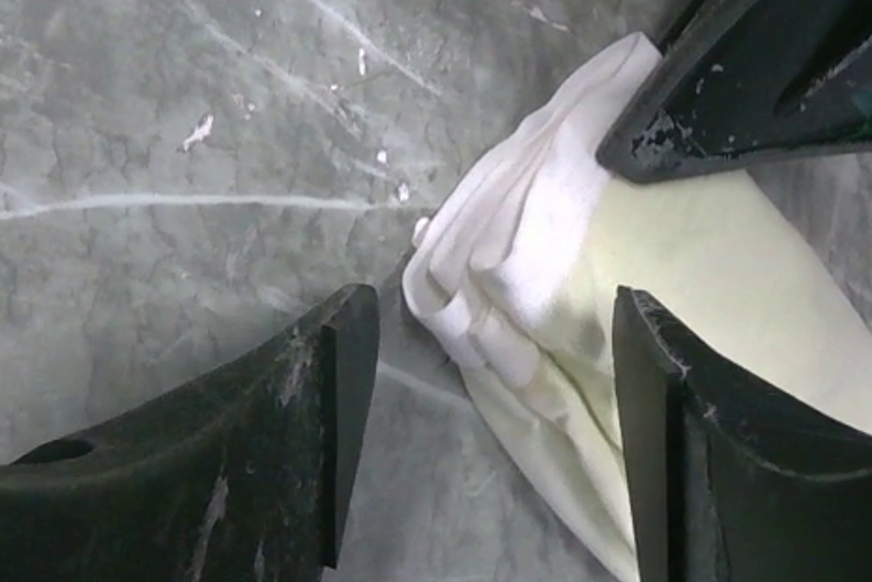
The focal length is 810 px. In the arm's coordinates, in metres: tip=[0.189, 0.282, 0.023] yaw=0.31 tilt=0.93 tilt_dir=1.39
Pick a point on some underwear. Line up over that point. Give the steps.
Underwear: pixel (523, 270)
Going straight down, the gripper lands at: (476, 305)
Error right in the image ≈ 0.008 m
Error up in the image ≈ 0.007 m
Image right, in the arm's axes = (cos(yaw), sin(yaw)) = (cos(0.31), sin(0.31)) = (0.952, 0.305)
Image up, in the arm's axes = (-sin(yaw), cos(yaw)) = (-0.305, 0.952)
Move = error right × image right + error up × image up = 0.008 × (0.952, 0.305) + 0.007 × (-0.305, 0.952) = (0.005, 0.009) m
Goal = tip + move = (0.189, 0.282) + (0.005, 0.009) = (0.194, 0.291) m
Length of the move = √(0.005² + 0.009²) = 0.010 m
Lined up before the move (within 0.02 m)? 0.010 < 0.02, so yes
